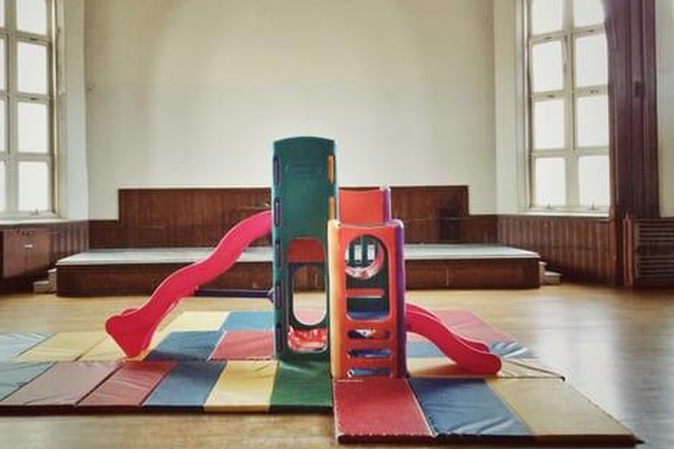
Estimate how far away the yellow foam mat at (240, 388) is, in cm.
356.6
